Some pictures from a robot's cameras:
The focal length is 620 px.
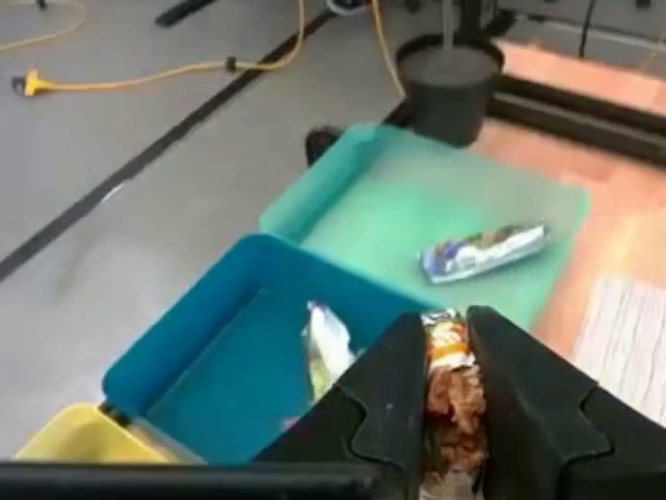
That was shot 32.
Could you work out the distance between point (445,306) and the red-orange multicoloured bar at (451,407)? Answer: roughly 48.3 centimetres
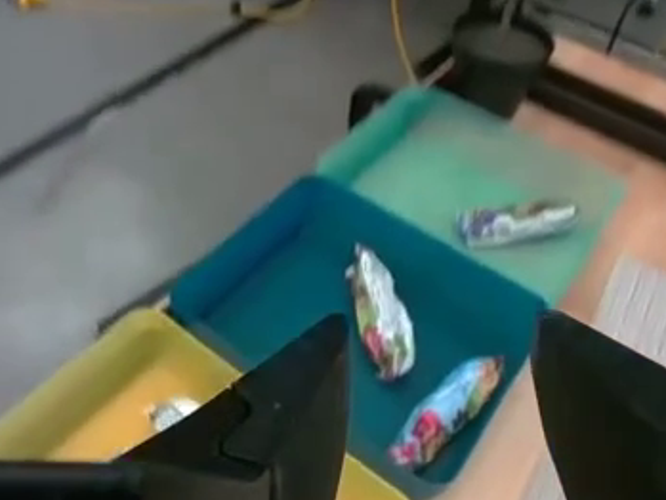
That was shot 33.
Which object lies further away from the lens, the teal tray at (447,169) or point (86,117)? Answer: point (86,117)
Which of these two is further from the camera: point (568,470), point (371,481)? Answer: point (371,481)
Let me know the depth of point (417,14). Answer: roughly 264.6 centimetres
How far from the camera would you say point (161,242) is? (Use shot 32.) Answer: roughly 190.9 centimetres
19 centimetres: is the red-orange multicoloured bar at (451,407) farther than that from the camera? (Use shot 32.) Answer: no
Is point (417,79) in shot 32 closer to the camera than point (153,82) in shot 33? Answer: yes
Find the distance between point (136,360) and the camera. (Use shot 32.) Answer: roughly 48.6 centimetres
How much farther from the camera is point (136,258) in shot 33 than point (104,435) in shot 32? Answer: 122.0 centimetres
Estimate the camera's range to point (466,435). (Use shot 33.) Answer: roughly 48.0 centimetres
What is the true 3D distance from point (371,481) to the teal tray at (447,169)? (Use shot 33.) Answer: roughly 38.5 centimetres
